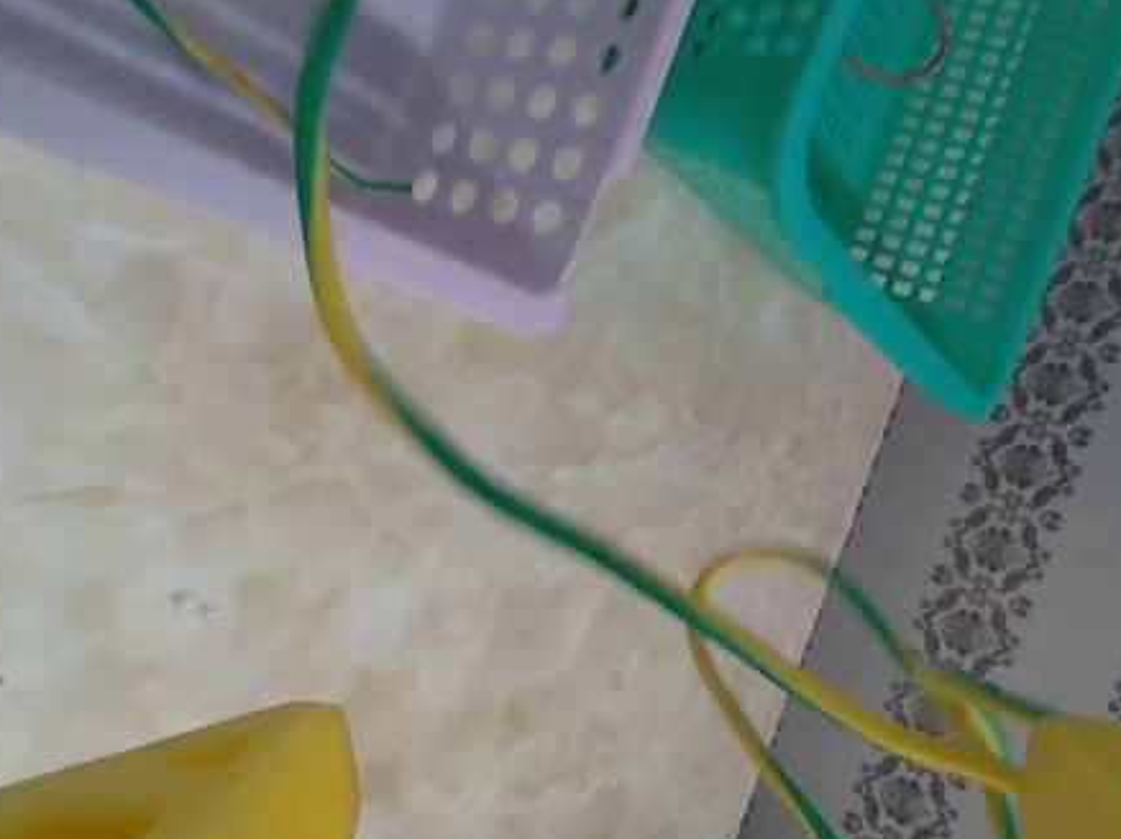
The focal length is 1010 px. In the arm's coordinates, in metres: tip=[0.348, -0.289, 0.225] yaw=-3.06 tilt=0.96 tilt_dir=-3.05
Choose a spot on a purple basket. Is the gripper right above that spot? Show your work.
Purple basket: pixel (523, 52)
Going straight down, the gripper lands: left of the picture
Gap right in the picture: about 0.150 m
Gap up in the picture: about 0.037 m
Picture right, in the arm's axes = (cos(yaw), sin(yaw)) = (cos(-3.06), sin(-3.06)) = (-0.997, -0.082)
Picture up, in the arm's axes = (-sin(yaw), cos(yaw)) = (0.082, -0.997)
Move = gap right * picture right + gap up * picture up = 0.150 * (-0.997, -0.082) + 0.037 * (0.082, -0.997) = (-0.147, -0.049) m
Target = tip + move = (0.348, -0.289) + (-0.147, -0.049) = (0.201, -0.338) m
Length of the move = sqrt((-0.147)^2 + (-0.049)^2) = 0.155 m
Lined up (within 0.02 m)? 0.155 >= 0.02, so no
